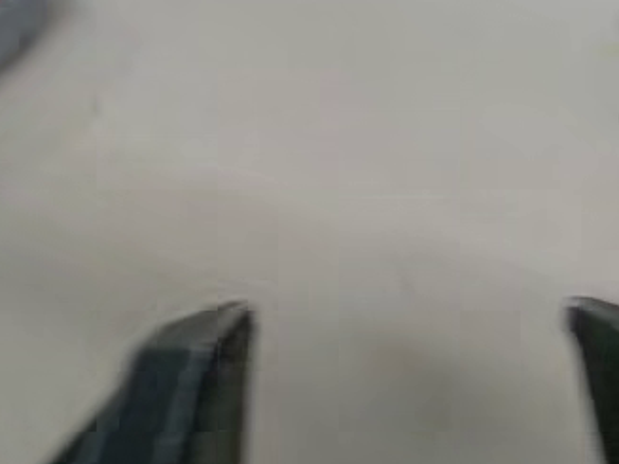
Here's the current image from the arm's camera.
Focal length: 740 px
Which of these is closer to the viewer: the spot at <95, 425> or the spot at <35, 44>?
That would be the spot at <95, 425>.
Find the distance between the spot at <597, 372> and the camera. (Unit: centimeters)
Estimated at 8.8 cm.
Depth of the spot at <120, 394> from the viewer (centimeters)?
Estimated at 7.0 cm.
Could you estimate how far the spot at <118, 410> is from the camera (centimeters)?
Roughly 6.9 cm from the viewpoint.
